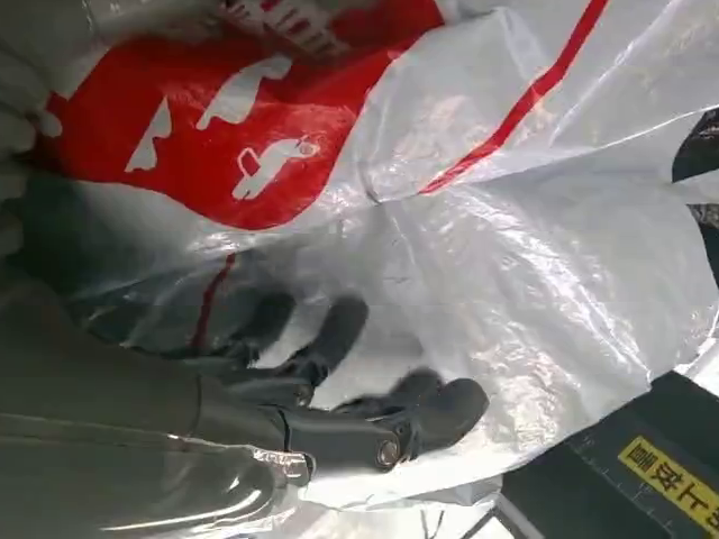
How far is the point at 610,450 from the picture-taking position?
29.7 cm

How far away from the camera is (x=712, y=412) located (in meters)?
0.29

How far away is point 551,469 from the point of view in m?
0.30

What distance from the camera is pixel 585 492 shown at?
0.29 meters

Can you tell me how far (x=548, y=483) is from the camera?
11.69 inches

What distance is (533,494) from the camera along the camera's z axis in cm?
29.6

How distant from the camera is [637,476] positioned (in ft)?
0.93
